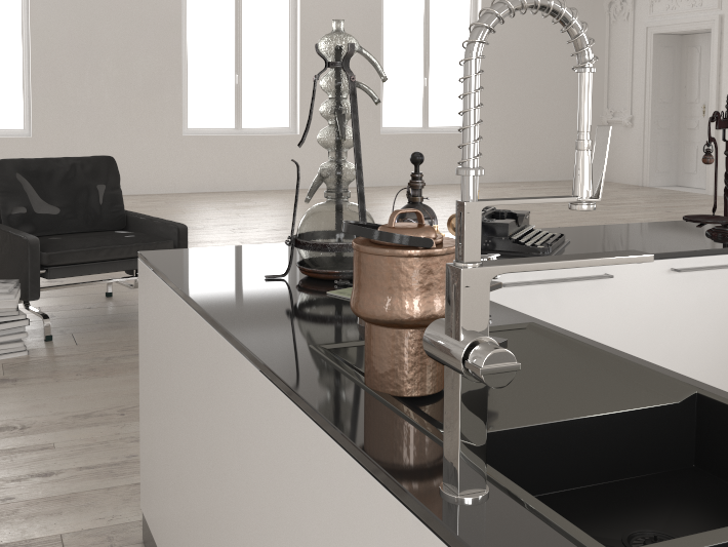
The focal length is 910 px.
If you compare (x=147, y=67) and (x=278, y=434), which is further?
(x=147, y=67)

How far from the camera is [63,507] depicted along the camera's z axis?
121 inches

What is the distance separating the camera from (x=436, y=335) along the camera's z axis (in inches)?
42.3

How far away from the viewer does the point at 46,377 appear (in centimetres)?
442

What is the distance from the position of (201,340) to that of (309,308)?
24 cm

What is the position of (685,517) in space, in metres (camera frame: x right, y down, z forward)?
(0.44, 0.33, 1.30)

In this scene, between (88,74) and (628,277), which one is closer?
(628,277)

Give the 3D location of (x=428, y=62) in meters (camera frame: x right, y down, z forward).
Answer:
(1.03, -3.38, 14.31)

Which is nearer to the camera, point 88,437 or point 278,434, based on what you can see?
point 278,434

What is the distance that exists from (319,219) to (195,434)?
0.58m

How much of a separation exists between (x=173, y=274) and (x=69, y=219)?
3.61m

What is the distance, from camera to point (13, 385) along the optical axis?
4.29 meters

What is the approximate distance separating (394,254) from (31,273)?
13.1ft

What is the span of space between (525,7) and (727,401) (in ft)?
2.38

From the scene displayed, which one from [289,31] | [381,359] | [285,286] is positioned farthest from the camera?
[289,31]

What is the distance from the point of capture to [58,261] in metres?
4.96

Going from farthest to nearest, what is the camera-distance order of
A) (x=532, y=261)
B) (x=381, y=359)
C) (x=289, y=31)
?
(x=289, y=31)
(x=381, y=359)
(x=532, y=261)

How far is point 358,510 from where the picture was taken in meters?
1.23

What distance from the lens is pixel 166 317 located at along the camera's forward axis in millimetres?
2336

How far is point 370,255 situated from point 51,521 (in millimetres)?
2044

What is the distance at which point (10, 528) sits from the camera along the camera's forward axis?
2.92 meters

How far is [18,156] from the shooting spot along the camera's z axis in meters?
12.0

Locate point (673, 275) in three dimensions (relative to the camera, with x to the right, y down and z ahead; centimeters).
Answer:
(93, 0, 279)
